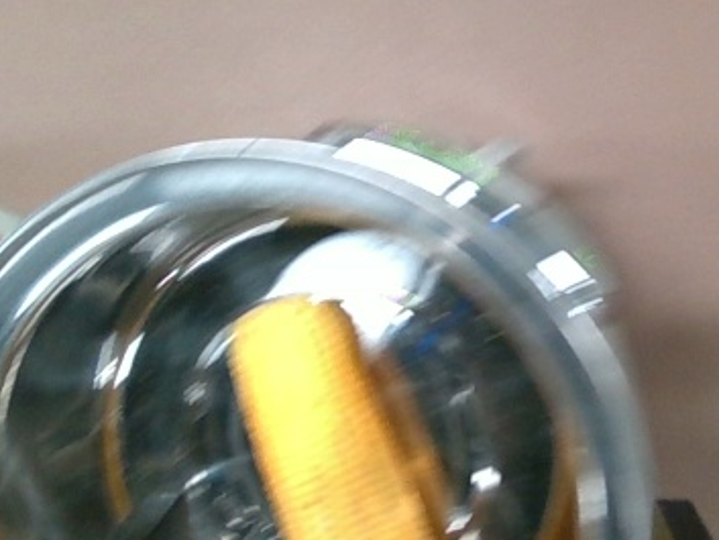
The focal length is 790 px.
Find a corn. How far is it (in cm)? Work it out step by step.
Position in the image: (345, 498)
Edges: (277, 523), (408, 476)
Apparent size = √((408 - 277)² + (523 - 476)²) = 139 px
Real size ≈ 4.3 cm
Distance = focal length × real size / apparent size = 790 × 4.3 / 139 = 24.4 cm
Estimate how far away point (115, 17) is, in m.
0.377
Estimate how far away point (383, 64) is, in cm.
36.1
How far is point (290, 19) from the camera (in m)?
0.366
